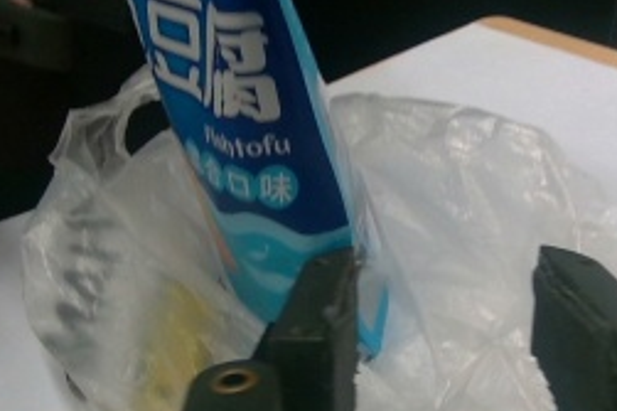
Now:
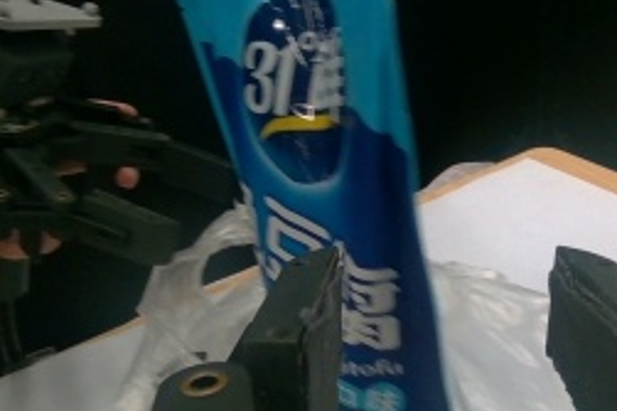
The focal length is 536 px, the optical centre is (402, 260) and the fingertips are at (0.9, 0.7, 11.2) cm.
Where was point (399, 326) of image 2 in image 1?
[276, 88]
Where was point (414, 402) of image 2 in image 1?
[306, 185]
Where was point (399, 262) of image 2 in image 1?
[263, 3]
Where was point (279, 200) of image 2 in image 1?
out of view
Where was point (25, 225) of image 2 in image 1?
out of view
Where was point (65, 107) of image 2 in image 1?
out of view
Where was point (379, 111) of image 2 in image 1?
out of view
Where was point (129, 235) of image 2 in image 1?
[14, 31]
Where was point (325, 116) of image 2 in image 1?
out of view
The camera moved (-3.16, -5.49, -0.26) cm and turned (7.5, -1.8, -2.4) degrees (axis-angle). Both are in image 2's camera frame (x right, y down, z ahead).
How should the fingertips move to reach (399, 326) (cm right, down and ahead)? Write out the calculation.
In image 1: (276, 88)
Lens distortion: small
Without the rotation = (276, 88) rotated by (-7.5, 1.8, 2.4) degrees = (303, 159)
Shift in y = 159 - 326 = -167 px
Pixels from centre = 159 - 260 = -101 px
Depth = (focal length × move down - pixels from centre × move ahead) / shift = (536 × (-5.49) - (-101) × (-0.26)) / (-167) = (-2942.64 - 26.26) / (-167) = -2968.9 / (-167) = 17.8 cm
Right of the camera = (x - centre x) × depth / focal length = (399 - 402) × 17.8 / 536 = -0.1 cm
Down from the camera = (y - centre y) × depth / focal length = (326 - 260) × 17.8 / 536 = 2.2 cm
Offset = (right, down, depth) - fingertips = (-0.1, 2.2, 17.8) - (0.9, 0.7, 11.2) = (-1.0, 1.5, 6.6) cm
Between the fingers? no
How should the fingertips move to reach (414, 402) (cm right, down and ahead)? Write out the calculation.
In image 1: (306, 185)
Lens distortion: small
Without the rotation = (306, 185) rotated by (-7.5, 1.8, 2.4) degrees = (326, 252)
Shift in y = 252 - 402 = -150 px
Pixels from centre = 252 - 260 = -8 px
Depth = (focal length × move down - pixels from centre × move ahead) / shift = (536 × (-5.49) - (-8) × (-0.26)) / (-150) = (-2942.64 - 2.08) / (-150) = -2944.72 / (-150) = 19.6 cm
Right of the camera = (x - centre x) × depth / focal length = (414 - 402) × 19.6 / 536 = 0.4 cm
Down from the camera = (y - centre y) × depth / focal length = (402 - 260) × 19.6 / 536 = 5.2 cm
Offset = (right, down, depth) - fingertips = (0.4, 5.2, 19.6) - (0.9, 0.7, 11.2) = (-0.5, 4.5, 8.4) cm
Between the fingers? no
